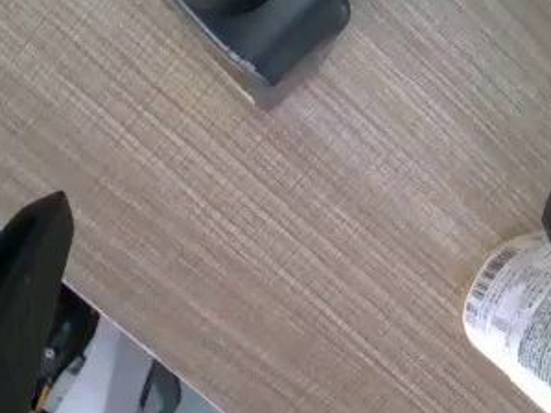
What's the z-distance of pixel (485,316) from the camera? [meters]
Approximately 0.242 m.

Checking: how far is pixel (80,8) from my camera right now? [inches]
Approximately 9.9 in.

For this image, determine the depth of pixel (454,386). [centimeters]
Approximately 27.0 cm.

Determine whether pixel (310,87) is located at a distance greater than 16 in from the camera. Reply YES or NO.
NO.

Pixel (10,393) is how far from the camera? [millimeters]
Approximately 87 mm.

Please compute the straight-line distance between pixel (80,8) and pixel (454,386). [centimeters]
Approximately 23.0 cm.

